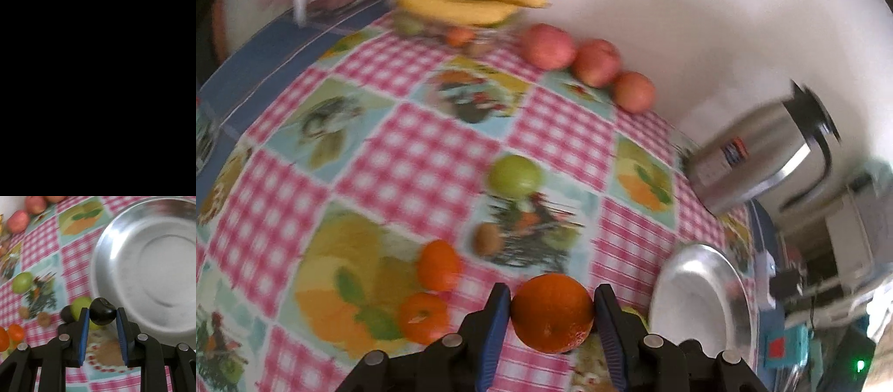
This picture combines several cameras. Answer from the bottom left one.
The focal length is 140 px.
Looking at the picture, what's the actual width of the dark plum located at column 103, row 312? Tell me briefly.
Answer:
I'd estimate 1.0 inches.
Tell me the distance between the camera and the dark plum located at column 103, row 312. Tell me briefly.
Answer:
The depth is 4.6 inches.
